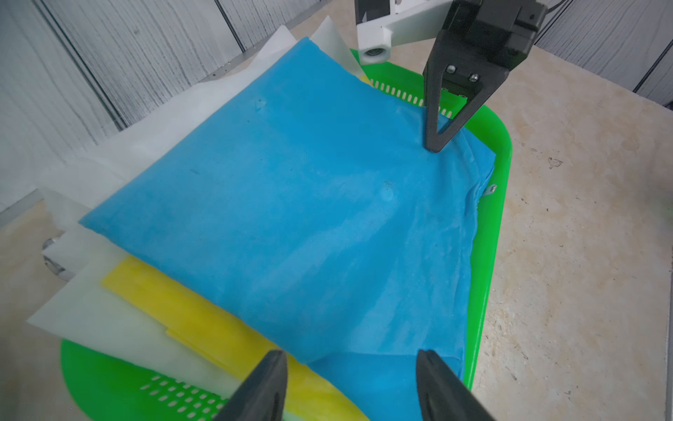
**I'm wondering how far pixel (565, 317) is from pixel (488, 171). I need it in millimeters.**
About 201 mm.

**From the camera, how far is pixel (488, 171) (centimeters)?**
About 22.1 cm.

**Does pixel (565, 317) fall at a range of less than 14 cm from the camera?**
No.

